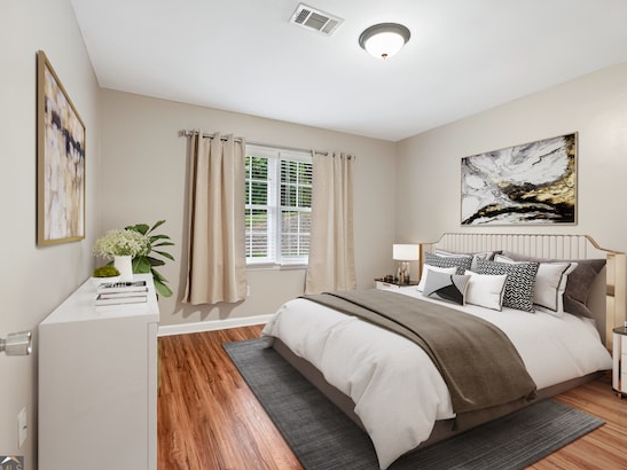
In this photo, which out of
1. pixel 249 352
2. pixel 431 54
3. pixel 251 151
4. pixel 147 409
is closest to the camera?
pixel 147 409

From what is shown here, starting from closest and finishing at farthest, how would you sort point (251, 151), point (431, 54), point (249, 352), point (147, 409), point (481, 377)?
point (147, 409)
point (481, 377)
point (431, 54)
point (249, 352)
point (251, 151)

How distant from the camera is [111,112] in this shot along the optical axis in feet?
11.7

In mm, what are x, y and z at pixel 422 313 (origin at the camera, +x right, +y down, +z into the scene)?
(799, 576, 2434)

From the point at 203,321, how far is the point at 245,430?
2.15m

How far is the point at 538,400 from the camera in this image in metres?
2.32

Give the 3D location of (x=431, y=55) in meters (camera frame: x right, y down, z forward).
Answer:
(0.97, -1.47, 2.72)

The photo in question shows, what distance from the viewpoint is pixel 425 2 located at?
2.10 m

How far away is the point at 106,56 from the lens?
288 centimetres

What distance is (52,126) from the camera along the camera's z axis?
169 cm

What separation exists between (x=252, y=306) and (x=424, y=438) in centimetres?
295

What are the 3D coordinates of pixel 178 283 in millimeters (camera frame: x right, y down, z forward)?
(-1559, 564, 3872)

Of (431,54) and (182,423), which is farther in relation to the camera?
(431,54)

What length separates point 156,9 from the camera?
2.25 metres

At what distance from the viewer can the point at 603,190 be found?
9.46ft

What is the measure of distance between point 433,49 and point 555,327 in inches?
91.4

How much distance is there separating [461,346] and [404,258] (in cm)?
256

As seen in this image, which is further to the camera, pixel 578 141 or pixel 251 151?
pixel 251 151

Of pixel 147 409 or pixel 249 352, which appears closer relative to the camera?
pixel 147 409

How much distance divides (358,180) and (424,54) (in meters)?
2.42

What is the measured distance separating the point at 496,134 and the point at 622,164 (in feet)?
4.03

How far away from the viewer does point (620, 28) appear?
2.32 meters

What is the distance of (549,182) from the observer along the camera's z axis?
3.26 m
